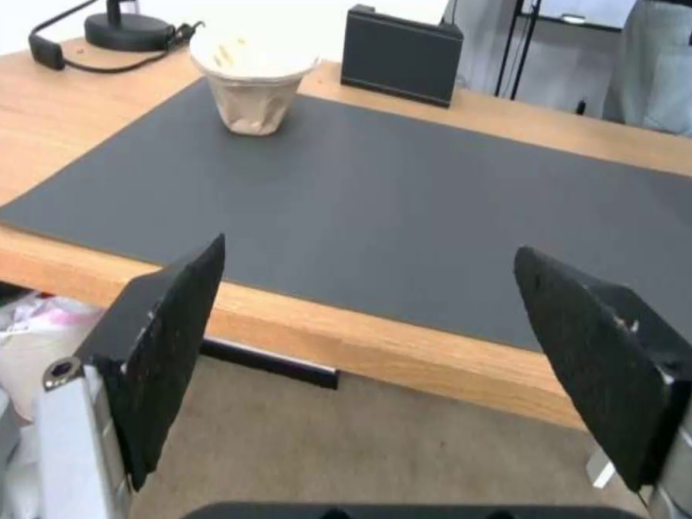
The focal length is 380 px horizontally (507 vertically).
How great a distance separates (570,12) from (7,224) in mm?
3099

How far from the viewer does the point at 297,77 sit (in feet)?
1.296

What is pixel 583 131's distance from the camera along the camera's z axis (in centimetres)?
68.5

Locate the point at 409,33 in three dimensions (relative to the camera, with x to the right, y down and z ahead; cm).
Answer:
(10.5, -27.8, 62.2)

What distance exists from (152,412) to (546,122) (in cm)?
75.4

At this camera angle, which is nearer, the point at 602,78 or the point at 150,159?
the point at 150,159

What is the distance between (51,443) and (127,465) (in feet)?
0.062

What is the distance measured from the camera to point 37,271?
9.81 inches

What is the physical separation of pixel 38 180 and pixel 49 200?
0.033m

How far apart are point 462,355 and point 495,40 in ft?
9.311

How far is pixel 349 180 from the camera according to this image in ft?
1.292

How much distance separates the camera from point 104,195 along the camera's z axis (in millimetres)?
300

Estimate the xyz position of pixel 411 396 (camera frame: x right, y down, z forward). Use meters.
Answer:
(0.234, 0.366, 1.341)

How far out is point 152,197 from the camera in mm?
310

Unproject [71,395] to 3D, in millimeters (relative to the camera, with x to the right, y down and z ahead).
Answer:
(-51, 19, 69)

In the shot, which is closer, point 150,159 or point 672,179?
point 150,159

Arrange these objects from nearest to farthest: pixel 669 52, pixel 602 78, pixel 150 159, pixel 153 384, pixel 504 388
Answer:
pixel 153 384
pixel 504 388
pixel 150 159
pixel 669 52
pixel 602 78

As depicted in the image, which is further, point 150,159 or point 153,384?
point 150,159

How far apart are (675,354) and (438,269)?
227 millimetres

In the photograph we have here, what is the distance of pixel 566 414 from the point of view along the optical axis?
0.820 feet

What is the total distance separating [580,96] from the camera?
276.3 centimetres

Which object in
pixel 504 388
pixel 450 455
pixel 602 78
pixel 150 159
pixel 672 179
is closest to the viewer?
pixel 504 388

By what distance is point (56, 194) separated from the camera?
287mm
